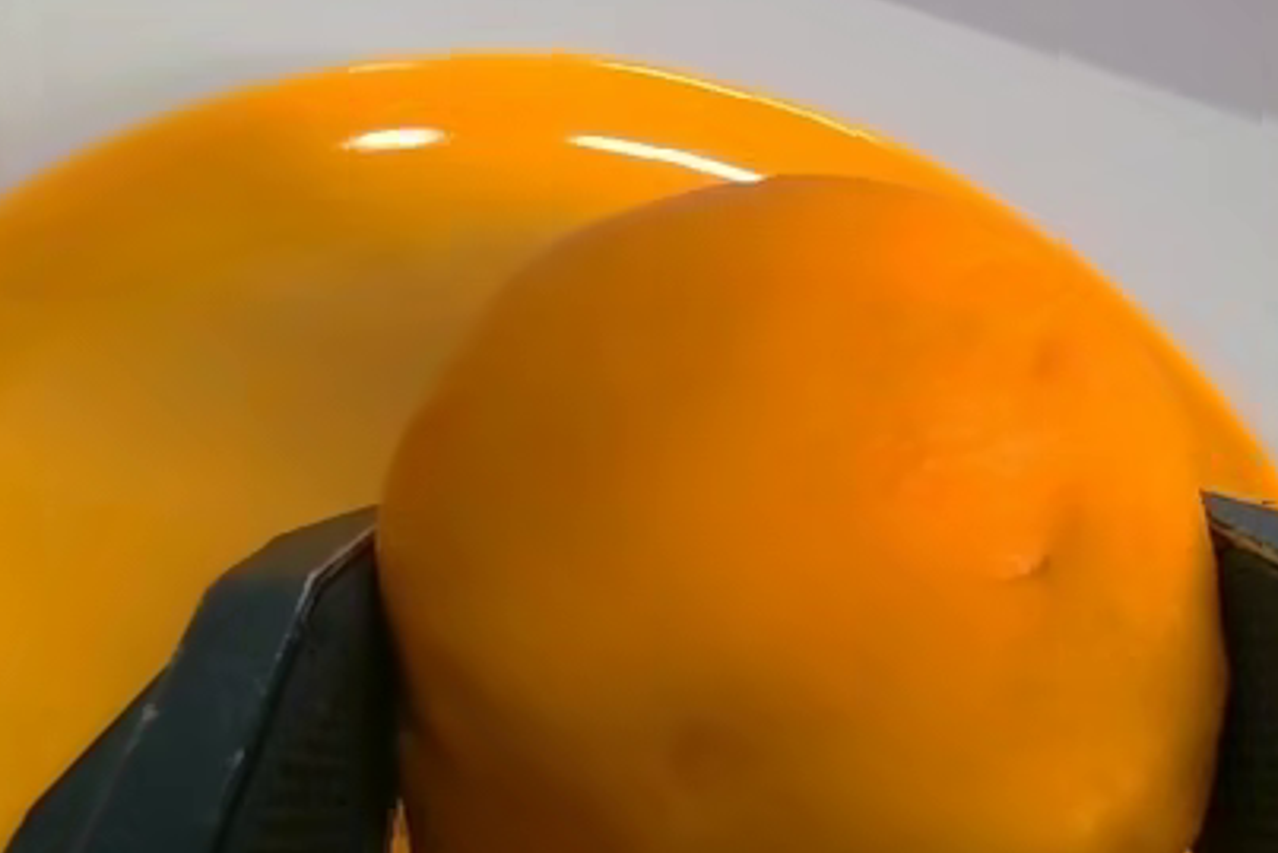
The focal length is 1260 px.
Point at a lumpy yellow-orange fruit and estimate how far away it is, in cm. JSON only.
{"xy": [797, 540], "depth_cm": 7.1}
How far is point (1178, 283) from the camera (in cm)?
23.1
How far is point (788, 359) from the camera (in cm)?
7.5
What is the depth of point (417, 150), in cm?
19.7
